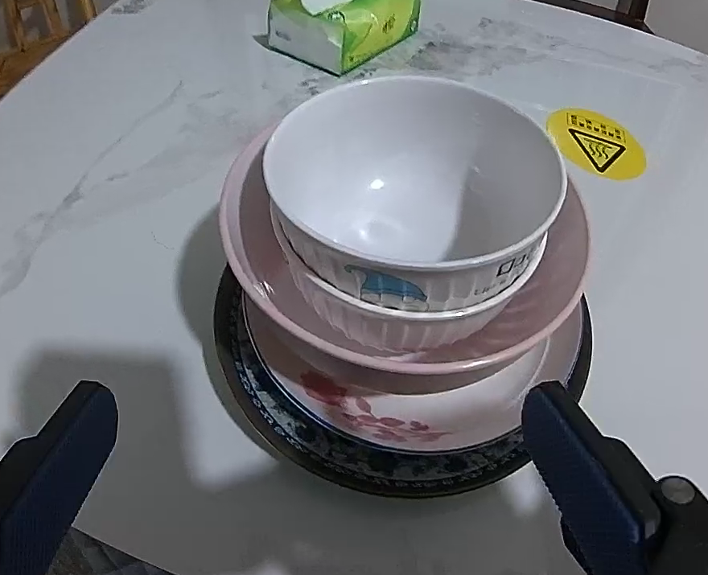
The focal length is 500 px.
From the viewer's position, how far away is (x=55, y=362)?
0.824ft

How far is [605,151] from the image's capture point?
38.0 centimetres

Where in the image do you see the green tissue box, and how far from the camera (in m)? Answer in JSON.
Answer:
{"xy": [345, 22], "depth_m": 0.394}

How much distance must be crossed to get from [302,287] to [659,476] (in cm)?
22.1

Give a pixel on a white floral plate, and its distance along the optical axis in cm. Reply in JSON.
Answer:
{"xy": [369, 409], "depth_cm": 22.5}

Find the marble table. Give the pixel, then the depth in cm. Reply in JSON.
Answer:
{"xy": [14, 212], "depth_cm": 31.9}

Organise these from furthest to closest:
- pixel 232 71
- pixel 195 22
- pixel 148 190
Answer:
pixel 195 22, pixel 232 71, pixel 148 190

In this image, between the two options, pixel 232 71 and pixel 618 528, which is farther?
pixel 232 71

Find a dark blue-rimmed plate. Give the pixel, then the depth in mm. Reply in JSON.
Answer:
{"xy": [288, 441], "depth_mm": 208}

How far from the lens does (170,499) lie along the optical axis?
0.214m

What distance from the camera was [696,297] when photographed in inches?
11.54

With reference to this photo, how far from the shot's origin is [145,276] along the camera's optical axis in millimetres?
290

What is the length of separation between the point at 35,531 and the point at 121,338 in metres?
0.214

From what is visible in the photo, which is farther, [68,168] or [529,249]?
[68,168]

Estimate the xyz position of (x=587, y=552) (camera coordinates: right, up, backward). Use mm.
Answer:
(46, -52, -78)

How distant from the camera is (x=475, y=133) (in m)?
0.217

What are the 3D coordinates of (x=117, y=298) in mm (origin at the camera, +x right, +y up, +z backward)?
(-145, -9, -279)

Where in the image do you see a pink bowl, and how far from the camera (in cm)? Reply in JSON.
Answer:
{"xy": [558, 260], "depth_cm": 19.2}

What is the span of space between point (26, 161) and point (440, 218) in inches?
14.02

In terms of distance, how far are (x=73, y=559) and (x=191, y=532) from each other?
0.714 m

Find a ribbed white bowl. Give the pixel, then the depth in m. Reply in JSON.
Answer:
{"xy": [385, 321], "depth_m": 0.171}

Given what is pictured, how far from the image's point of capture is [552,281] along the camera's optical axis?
0.186 metres

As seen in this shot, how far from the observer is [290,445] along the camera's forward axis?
8.13 inches
